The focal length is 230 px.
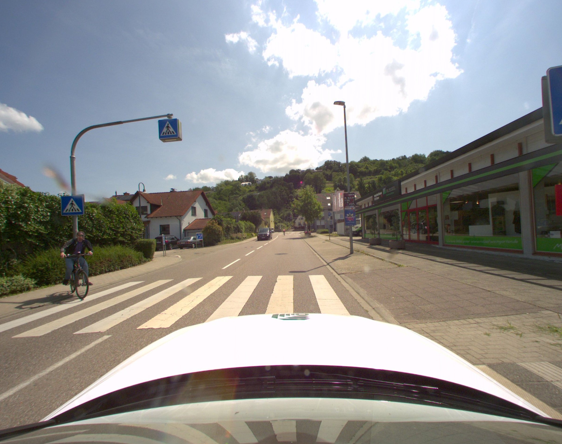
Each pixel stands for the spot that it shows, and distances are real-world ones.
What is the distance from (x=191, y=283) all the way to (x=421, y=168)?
1284 cm

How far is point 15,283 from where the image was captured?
657cm

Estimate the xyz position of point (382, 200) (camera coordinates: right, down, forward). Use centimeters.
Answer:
(653, -136, 1443)

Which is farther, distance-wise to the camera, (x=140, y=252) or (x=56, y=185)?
(x=140, y=252)

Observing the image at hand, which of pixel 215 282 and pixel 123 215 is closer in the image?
pixel 215 282

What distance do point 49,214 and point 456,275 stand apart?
13.2 metres

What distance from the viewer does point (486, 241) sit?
9396 millimetres

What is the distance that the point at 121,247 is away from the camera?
11.1 metres

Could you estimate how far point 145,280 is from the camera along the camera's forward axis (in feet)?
25.8

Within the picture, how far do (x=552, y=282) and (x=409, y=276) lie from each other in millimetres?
2672

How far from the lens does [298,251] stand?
15251 millimetres

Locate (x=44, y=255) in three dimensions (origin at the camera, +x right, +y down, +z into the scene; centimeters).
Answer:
(-804, 112, 791)

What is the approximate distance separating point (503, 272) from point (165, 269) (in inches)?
460

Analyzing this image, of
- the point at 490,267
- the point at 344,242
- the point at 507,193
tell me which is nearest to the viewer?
the point at 490,267

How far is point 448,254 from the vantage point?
30.7ft

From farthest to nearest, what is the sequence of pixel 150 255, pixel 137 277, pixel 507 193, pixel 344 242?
pixel 344 242 → pixel 150 255 → pixel 507 193 → pixel 137 277

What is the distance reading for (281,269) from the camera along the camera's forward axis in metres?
8.42

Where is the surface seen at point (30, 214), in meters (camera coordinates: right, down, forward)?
(-8.19, -0.24, 7.68)

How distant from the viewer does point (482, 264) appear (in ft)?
22.7

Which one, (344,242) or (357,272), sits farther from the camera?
(344,242)

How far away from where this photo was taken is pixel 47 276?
7469mm

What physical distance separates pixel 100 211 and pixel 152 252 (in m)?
3.72

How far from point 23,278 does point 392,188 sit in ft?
51.4
